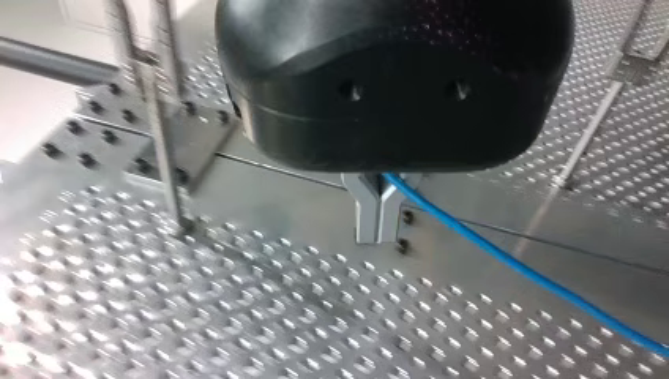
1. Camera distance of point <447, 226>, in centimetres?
36.6 cm
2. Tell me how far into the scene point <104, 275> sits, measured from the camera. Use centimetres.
29.6 cm
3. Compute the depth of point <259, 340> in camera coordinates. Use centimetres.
27.9 cm
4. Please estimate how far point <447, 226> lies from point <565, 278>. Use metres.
0.091 m
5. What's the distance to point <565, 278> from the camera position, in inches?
13.7 in
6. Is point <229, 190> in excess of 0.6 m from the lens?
no
